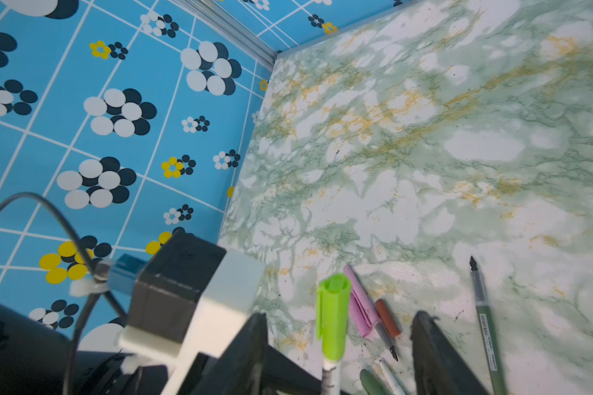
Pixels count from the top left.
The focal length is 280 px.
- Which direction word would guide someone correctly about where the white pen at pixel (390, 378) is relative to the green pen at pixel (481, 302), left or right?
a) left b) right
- a
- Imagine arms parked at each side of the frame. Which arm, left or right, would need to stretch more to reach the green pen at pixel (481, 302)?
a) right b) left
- b
